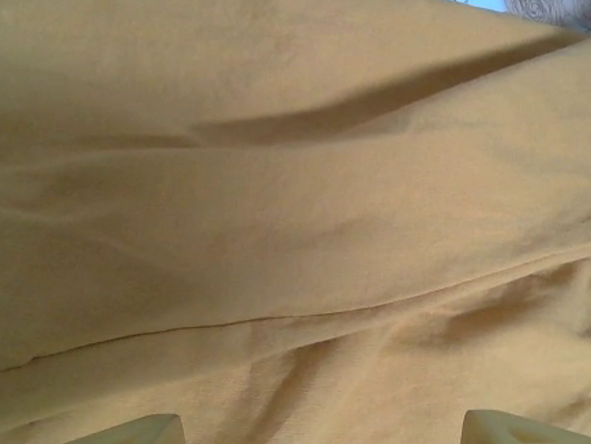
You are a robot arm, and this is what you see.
### Estimate how far pixel column 213, row 204 lies from pixel column 283, row 90 in the physical scene.
roughly 5.2 cm

### What depth does the camera see pixel column 373, row 405 at?
roughly 17.9 cm

### Checking: how far is pixel column 315, row 195 from pixel column 210, row 14?
roughly 7.5 cm

